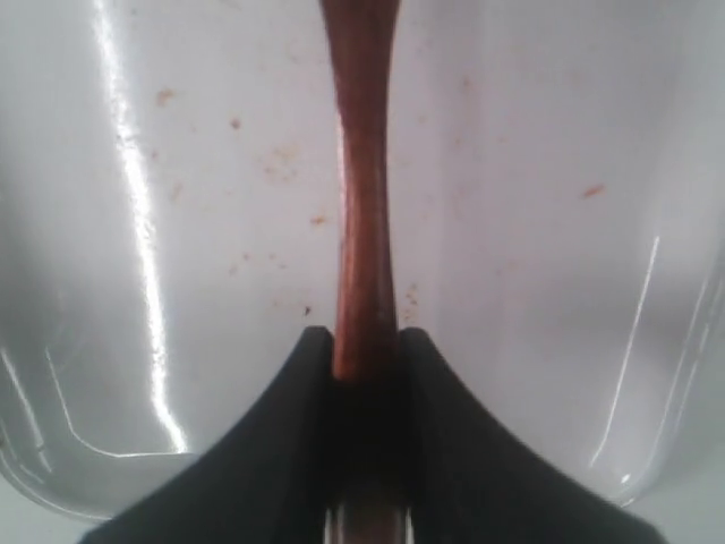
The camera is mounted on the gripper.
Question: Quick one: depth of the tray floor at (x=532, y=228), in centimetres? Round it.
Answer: 14 cm

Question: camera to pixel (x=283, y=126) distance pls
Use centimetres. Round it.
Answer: 14 cm

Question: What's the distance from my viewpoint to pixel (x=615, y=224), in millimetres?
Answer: 144 mm

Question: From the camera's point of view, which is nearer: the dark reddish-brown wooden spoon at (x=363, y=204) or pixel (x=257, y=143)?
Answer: the dark reddish-brown wooden spoon at (x=363, y=204)

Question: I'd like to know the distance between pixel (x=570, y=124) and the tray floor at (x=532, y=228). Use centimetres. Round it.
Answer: 3 cm

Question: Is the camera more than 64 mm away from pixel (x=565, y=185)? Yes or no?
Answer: yes

